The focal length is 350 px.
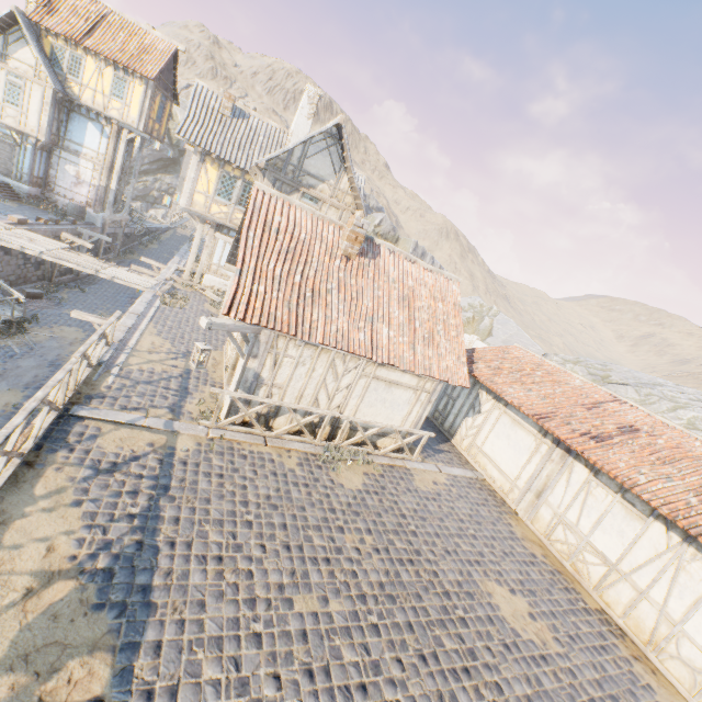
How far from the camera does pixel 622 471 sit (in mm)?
8609

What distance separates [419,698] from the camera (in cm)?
512

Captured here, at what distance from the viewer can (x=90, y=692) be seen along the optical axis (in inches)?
151

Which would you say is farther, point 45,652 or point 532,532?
point 532,532

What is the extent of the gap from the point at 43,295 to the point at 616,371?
115 ft

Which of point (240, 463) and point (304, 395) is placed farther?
point (304, 395)

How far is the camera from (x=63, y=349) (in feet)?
50.0

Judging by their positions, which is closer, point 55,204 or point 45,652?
point 45,652

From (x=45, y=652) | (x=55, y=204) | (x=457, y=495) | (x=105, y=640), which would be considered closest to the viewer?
(x=45, y=652)

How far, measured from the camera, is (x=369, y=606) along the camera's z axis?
6.15 metres

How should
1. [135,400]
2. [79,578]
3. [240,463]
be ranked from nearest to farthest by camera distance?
[79,578], [240,463], [135,400]

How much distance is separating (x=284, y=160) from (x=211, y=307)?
26.1 ft

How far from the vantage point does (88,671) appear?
3971mm

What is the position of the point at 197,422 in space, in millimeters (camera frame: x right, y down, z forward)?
(-3883, 1823, 8906)

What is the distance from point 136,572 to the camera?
5129mm

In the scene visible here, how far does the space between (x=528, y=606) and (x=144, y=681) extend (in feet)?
24.5

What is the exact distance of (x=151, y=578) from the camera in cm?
513

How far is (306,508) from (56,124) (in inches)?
1126

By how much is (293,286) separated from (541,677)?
31.0 ft

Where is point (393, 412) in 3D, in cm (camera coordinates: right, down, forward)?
(131, 192, 1088)

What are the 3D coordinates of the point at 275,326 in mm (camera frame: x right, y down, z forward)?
(-1836, -603, 8578)

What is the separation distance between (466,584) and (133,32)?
109ft

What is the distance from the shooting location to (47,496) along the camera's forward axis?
221 inches
